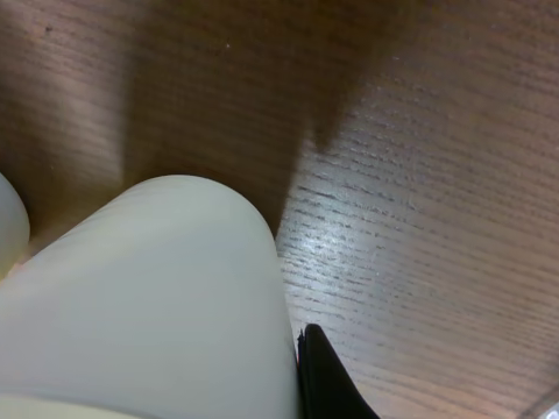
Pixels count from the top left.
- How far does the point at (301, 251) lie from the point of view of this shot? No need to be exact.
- about 0.13 metres
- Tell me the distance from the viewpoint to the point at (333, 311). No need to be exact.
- about 0.15 metres
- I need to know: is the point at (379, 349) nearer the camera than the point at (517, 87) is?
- no
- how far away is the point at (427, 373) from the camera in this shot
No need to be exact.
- about 0.17 metres
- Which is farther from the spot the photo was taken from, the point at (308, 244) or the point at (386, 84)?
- the point at (308, 244)
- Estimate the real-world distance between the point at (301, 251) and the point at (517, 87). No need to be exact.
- about 0.08 metres
